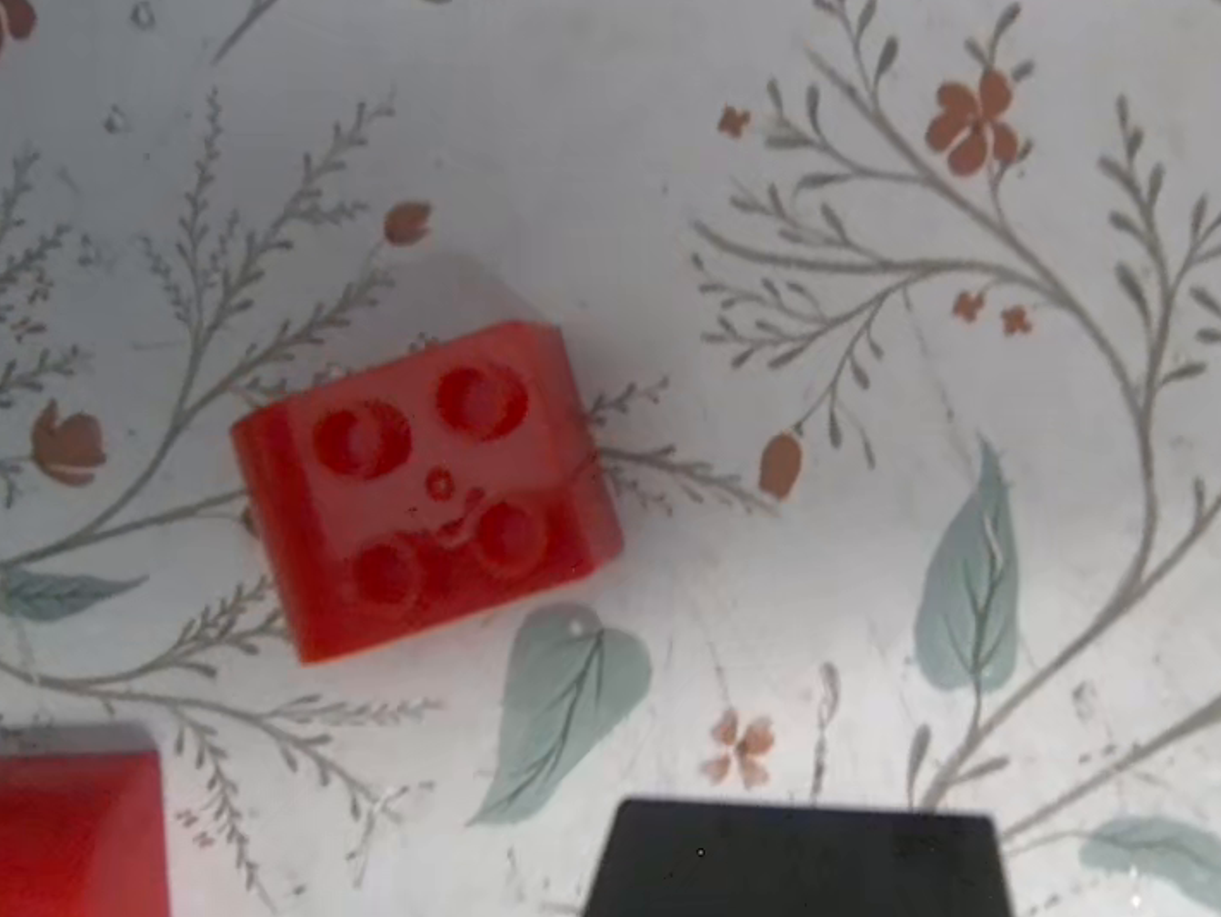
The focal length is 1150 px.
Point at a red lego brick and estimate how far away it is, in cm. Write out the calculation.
Position in the image: (432, 503)
Edge pixels: (387, 365), (467, 615)
Size in pixels = sqrt((467 - 387)^2 + (615 - 365)^2) = 262 px
True size ≈ 3.1 cm
Distance from the camera = focal length * true size / size in pixels = 1150 * 3.1 / 262 = 13.6 cm
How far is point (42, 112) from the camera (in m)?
0.17
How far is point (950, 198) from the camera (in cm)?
15.7
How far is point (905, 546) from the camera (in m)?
0.16
